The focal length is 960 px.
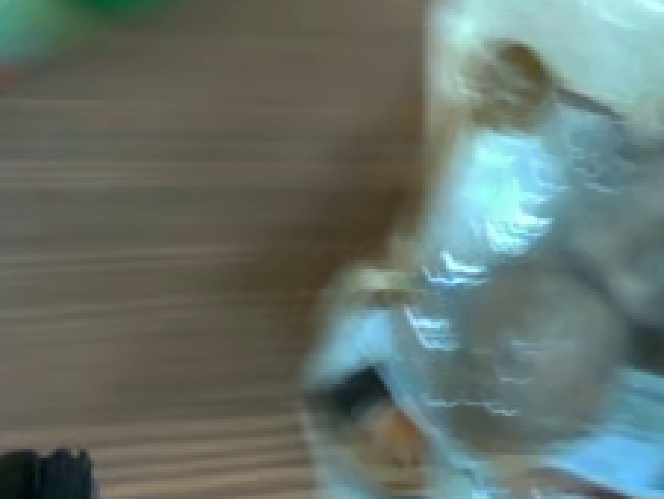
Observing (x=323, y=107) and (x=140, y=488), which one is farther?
(x=140, y=488)

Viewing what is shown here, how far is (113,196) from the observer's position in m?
0.227

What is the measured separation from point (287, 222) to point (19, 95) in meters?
0.064

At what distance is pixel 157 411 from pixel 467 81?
0.358 feet

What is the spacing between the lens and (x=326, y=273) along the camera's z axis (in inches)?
9.64

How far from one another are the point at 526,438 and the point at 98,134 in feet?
0.403

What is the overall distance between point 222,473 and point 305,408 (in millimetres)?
25

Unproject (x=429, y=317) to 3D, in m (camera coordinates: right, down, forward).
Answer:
(0.024, 0.016, 0.230)

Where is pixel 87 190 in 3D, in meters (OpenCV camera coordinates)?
(-0.052, -0.014, 0.225)

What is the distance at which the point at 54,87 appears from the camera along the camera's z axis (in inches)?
8.49

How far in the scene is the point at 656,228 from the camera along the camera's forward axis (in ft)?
0.782

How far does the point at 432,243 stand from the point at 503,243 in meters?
0.017

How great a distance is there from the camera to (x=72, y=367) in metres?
0.238

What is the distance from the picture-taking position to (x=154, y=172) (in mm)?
227

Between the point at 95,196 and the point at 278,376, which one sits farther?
the point at 278,376

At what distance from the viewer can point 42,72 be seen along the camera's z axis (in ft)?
0.703

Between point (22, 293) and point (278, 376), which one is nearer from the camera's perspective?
point (22, 293)

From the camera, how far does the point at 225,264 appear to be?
23.8cm

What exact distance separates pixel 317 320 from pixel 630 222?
0.083 metres

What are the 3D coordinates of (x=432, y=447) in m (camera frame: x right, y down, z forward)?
(0.025, 0.047, 0.234)

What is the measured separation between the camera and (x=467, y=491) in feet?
0.797
